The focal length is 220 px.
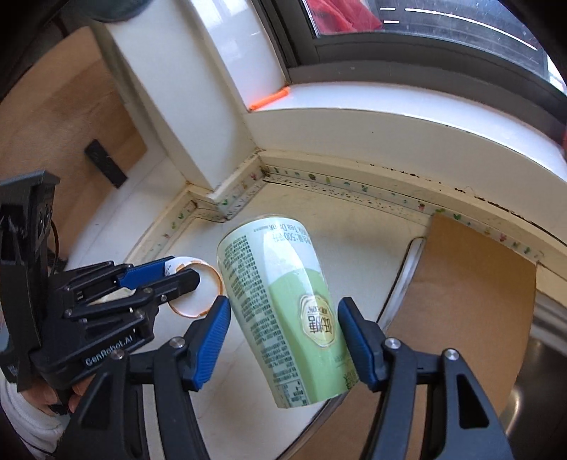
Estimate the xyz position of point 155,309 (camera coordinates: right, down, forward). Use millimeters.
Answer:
(-82, 42, 117)

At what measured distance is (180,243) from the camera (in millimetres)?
330

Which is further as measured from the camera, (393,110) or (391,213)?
(391,213)

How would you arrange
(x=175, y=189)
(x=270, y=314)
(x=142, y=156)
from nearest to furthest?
(x=270, y=314)
(x=142, y=156)
(x=175, y=189)

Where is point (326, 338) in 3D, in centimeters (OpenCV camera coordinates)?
(1.9, 4.4, 9.2)

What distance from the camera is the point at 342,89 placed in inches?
9.03

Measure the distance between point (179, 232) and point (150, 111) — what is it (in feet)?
0.685

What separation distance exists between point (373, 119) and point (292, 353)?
0.723 feet

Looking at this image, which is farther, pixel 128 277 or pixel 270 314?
pixel 128 277

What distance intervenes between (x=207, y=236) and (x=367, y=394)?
0.956 ft

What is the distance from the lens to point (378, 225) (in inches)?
9.20

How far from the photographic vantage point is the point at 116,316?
9.2cm

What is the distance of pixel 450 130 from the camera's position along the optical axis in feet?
0.449

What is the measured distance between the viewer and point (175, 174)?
0.328m

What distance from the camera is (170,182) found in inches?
12.86

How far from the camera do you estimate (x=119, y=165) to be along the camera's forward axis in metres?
0.217

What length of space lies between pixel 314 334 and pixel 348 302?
26 mm

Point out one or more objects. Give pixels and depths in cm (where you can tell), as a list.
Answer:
- cake cup (193,294): 16.4 cm
- brown board (471,290)
